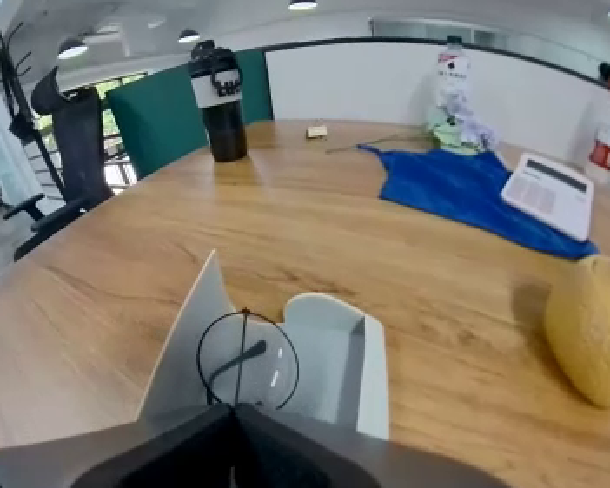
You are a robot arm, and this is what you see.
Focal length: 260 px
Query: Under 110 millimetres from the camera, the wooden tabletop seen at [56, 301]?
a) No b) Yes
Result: a) No
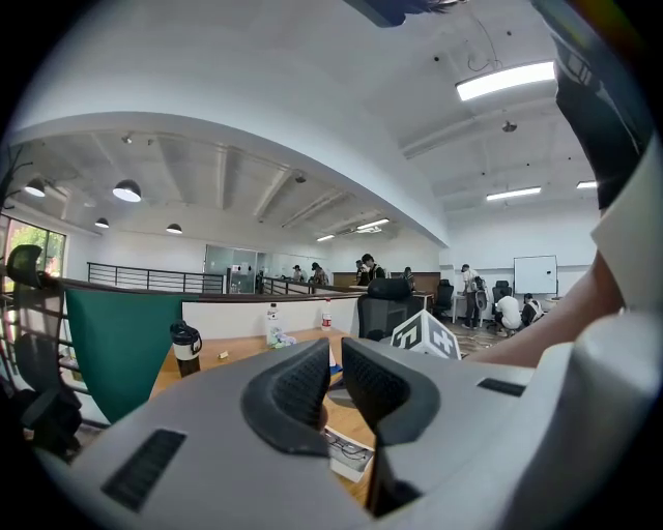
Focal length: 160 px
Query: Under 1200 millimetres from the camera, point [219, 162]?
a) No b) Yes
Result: a) No
